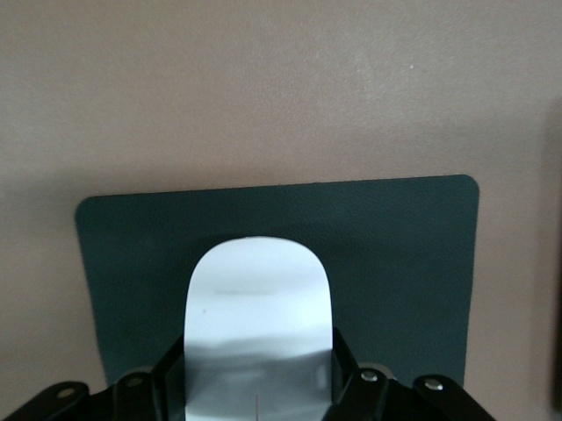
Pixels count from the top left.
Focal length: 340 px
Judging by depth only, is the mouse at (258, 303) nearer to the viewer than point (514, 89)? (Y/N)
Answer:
Y
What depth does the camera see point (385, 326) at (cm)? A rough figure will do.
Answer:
~19cm
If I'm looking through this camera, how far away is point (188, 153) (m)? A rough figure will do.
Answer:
~0.16m
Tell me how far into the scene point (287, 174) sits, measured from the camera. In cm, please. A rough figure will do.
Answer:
~17cm
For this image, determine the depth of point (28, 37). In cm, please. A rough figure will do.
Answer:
~14cm
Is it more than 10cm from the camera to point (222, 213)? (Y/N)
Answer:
Y
